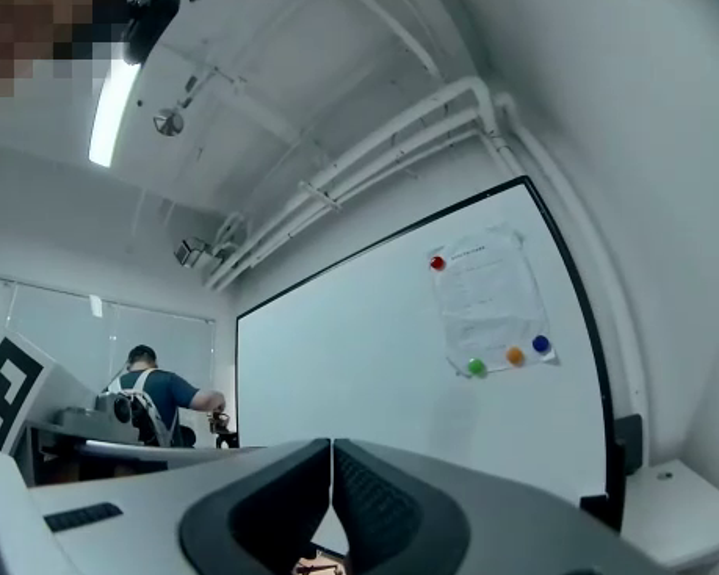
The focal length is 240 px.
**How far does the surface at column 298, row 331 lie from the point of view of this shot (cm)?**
74.7

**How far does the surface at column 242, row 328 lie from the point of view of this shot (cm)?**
96.4

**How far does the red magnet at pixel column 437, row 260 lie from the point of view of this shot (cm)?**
55.4

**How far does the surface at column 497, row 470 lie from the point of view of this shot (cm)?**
34.2

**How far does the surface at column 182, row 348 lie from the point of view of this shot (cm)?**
225.7

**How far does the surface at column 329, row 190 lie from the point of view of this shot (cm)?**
186.8

